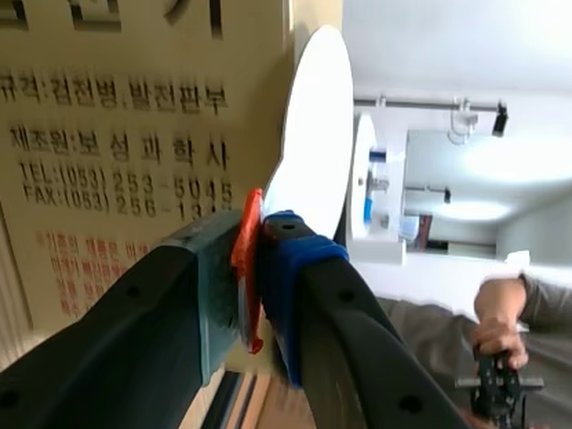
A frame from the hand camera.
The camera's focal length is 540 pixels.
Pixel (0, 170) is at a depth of 0.18 metres.
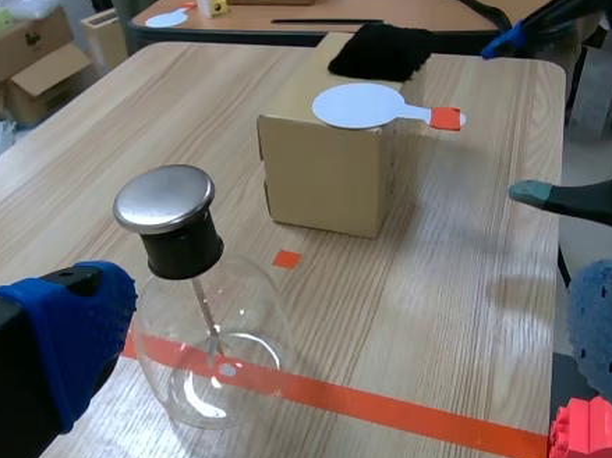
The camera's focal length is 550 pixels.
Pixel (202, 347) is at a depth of 0.30 metres.
